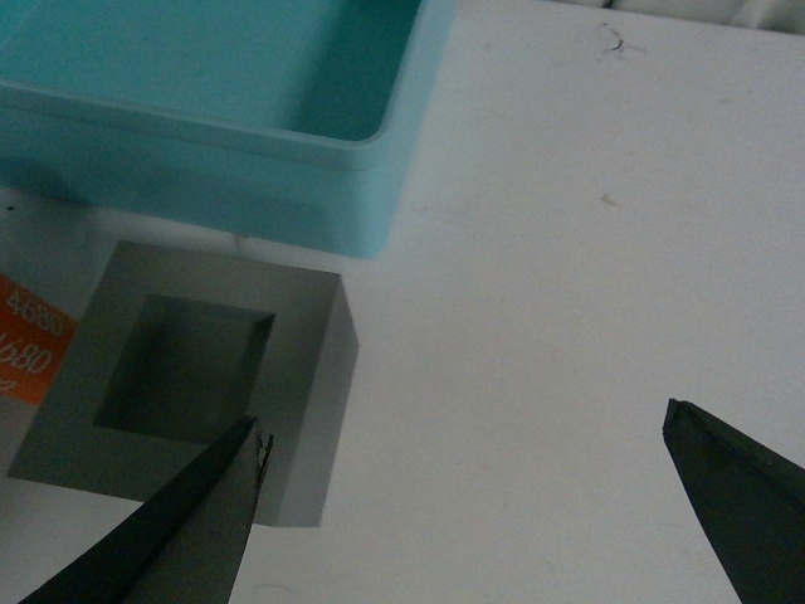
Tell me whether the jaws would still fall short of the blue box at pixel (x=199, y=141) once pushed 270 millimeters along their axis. no
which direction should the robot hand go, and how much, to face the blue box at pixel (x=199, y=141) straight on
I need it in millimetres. left: 92 millimeters; up: 27 millimeters
